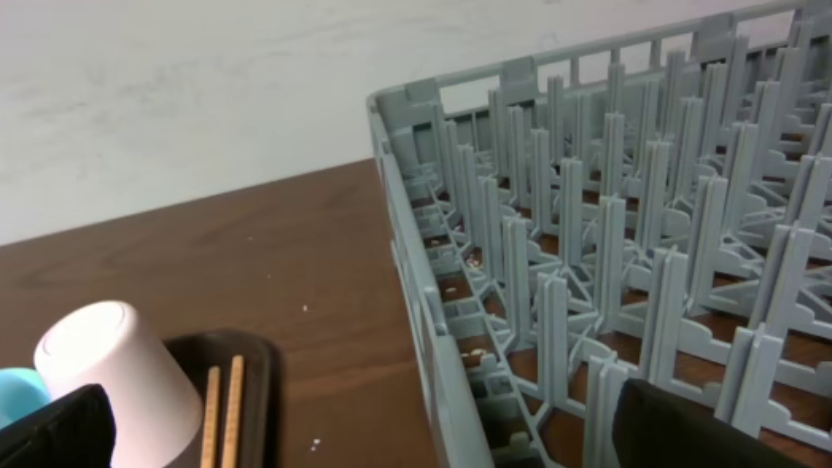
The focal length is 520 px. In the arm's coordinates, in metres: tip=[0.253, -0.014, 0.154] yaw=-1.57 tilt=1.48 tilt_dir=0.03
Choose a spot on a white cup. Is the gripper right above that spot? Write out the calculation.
White cup: pixel (99, 349)
Going straight down, the gripper lands: below the picture
Gap right in the picture ≈ -0.153 m
Gap up in the picture ≈ 0.136 m
Picture right, in the arm's axes = (cos(yaw), sin(yaw)) = (cos(-1.57), sin(-1.57)) = (0.001, -1.000)
Picture up, in the arm's axes = (-sin(yaw), cos(yaw)) = (1.000, 0.001)
Move = gap right * picture right + gap up * picture up = -0.153 * (0.001, -1.000) + 0.136 * (1.000, 0.001) = (0.136, 0.153) m
New position = tip + move = (0.253, -0.014) + (0.136, 0.153) = (0.389, 0.139) m
Length of the move = sqrt(0.136^2 + 0.153^2) = 0.205 m
Lined up (within 0.02 m)? 0.205 >= 0.02, so no
